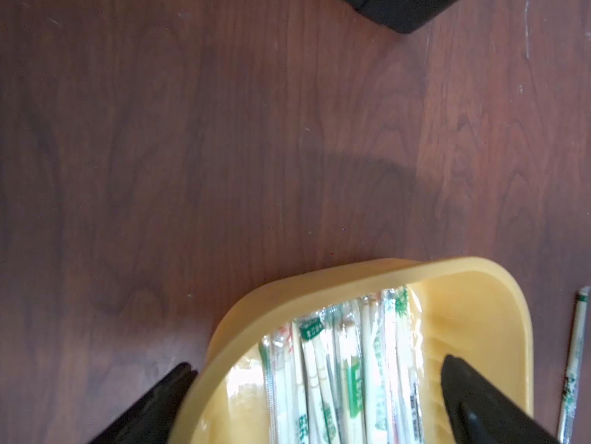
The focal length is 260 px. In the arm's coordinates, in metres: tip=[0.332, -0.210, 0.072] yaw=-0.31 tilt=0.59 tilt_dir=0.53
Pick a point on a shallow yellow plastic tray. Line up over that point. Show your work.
Shallow yellow plastic tray: at (470, 309)
Spot straight below the gripper: (288, 316)
Offset right in the picture ≈ 0.097 m
Offset up in the picture ≈ -0.001 m
Picture right, in the arm's axes = (cos(yaw), sin(yaw)) = (cos(-0.31), sin(-0.31)) = (0.952, -0.305)
Picture up, in the arm's axes = (-sin(yaw), cos(yaw)) = (0.305, 0.952)
Move = offset right · picture right + offset up · picture up = 0.097 · (0.952, -0.305) + (-0.001) · (0.305, 0.952) = (0.092, -0.031) m
Target = tip + move = (0.332, -0.210) + (0.092, -0.031) = (0.424, -0.241) m
Length of the move = √(0.092² + (-0.031)²) = 0.097 m
Lined up to begin with (within 0.02 m)? 0.097 ≥ 0.02, so no
